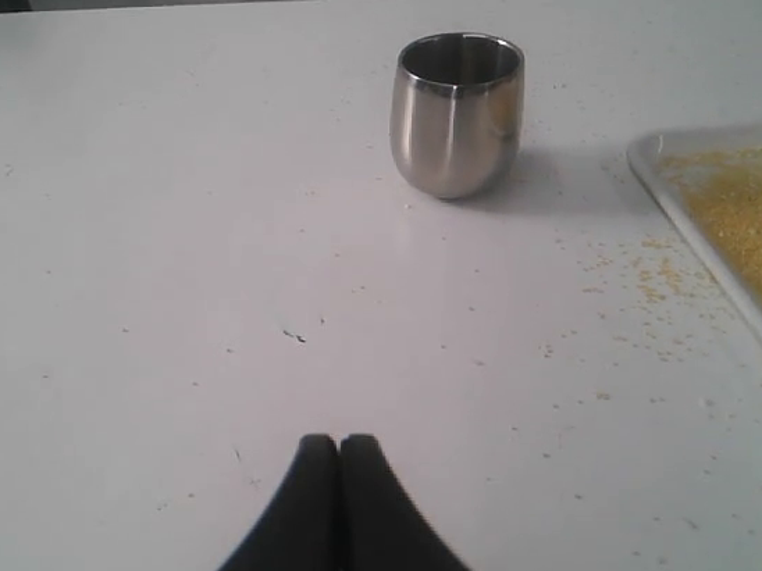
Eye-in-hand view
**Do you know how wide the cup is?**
69 millimeters.

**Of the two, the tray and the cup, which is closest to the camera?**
The cup.

